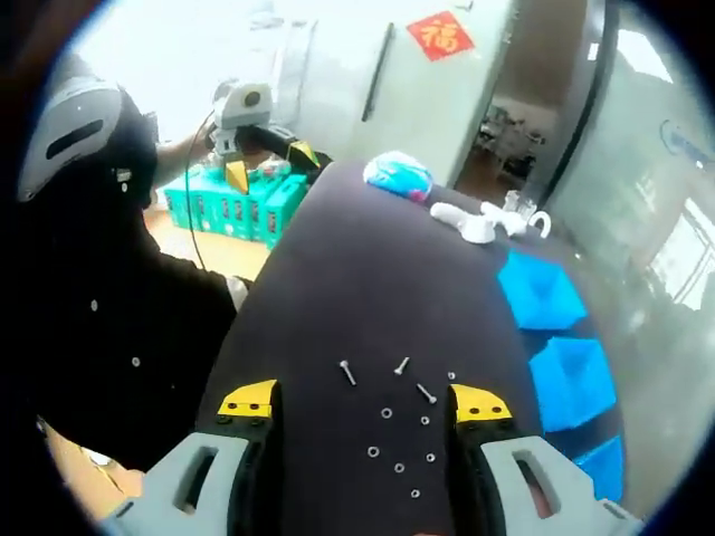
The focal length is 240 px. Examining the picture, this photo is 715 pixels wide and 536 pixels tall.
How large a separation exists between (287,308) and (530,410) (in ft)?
1.029

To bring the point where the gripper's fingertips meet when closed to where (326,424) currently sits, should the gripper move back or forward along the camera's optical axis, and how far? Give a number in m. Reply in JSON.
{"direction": "forward", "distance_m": 0.042}

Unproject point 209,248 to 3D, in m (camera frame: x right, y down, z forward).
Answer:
(-0.987, -0.166, 1.212)

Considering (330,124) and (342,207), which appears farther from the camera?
(330,124)

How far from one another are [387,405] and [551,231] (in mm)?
762

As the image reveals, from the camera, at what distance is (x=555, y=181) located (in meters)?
0.564

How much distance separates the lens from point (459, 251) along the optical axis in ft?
1.270

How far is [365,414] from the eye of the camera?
7.22 inches

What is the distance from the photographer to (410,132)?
138.8cm

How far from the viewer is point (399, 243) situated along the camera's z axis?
0.360 metres

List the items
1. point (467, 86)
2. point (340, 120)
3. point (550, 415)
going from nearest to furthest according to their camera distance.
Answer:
point (550, 415), point (467, 86), point (340, 120)

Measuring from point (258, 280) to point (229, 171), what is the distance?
5.12 inches

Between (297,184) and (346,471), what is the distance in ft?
4.662

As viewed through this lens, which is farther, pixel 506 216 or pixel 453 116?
pixel 453 116

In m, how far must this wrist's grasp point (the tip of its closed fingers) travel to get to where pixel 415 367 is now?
0.111

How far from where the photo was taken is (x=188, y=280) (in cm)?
32.3

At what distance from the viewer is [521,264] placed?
1.115ft

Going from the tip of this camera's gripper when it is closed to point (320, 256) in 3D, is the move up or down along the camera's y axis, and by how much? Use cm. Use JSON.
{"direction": "up", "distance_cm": 8.0}

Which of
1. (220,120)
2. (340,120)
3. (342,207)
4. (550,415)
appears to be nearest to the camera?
(550,415)

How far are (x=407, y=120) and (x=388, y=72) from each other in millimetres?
377

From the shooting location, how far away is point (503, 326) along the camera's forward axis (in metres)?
0.290

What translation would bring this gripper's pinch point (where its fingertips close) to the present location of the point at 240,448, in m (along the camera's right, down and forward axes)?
(-0.052, -0.001, -0.076)

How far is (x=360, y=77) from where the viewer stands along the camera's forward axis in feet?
3.851

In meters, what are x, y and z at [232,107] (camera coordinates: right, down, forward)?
(-0.171, -0.210, 0.203)

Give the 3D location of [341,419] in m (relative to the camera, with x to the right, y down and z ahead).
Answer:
(-0.024, 0.124, 0.176)

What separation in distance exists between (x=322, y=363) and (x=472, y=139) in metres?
1.665

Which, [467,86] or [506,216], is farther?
[467,86]
